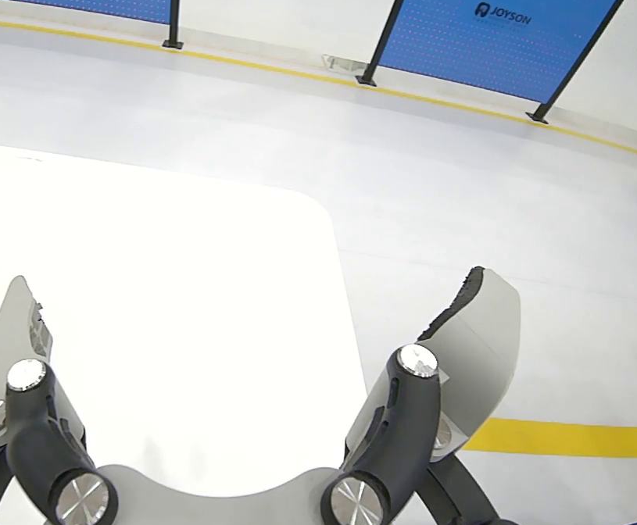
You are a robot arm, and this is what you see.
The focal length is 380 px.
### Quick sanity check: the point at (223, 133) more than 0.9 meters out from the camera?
yes

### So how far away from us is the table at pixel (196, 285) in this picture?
0.33 meters

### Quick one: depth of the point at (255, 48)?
2.35 meters

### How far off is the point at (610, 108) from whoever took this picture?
3.09 meters

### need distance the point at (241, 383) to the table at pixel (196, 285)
0.10 meters

